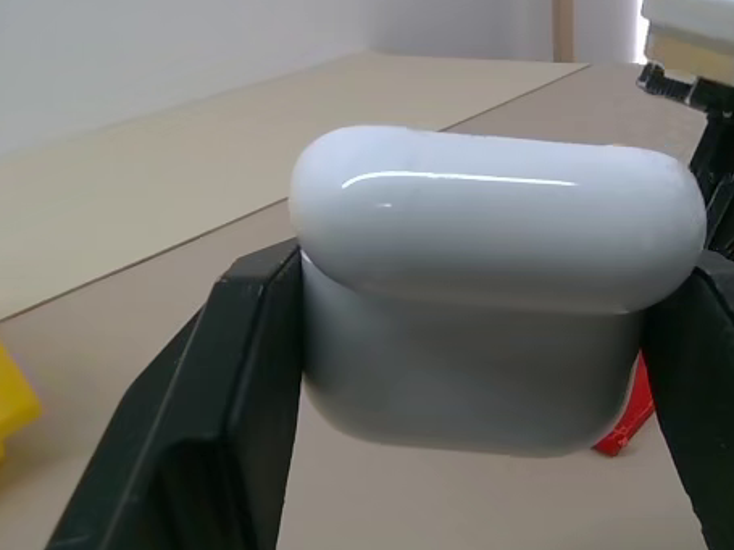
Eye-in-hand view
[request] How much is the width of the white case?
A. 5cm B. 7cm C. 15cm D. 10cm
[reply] A
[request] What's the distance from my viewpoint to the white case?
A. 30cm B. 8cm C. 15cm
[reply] B
